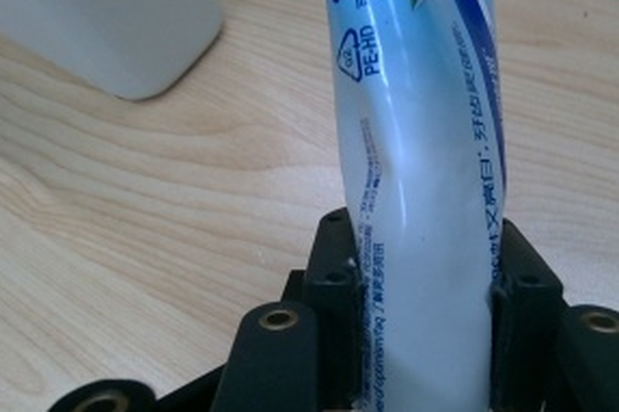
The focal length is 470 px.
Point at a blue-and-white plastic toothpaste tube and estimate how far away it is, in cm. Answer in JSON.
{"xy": [425, 188], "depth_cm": 7.5}
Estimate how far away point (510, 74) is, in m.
0.21
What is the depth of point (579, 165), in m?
0.19
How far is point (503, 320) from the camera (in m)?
0.08
